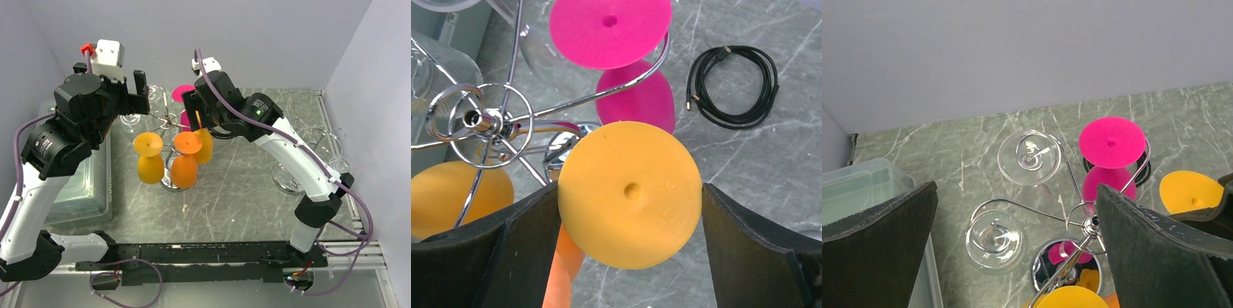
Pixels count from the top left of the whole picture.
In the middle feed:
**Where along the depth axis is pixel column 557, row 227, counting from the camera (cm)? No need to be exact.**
14 cm

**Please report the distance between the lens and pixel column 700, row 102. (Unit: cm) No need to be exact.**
49 cm

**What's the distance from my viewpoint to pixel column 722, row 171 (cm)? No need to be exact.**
48 cm

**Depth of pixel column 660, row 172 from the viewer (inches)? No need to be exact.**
6 in

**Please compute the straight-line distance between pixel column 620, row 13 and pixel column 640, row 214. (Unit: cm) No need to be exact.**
12 cm

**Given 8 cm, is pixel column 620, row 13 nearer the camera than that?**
Nope

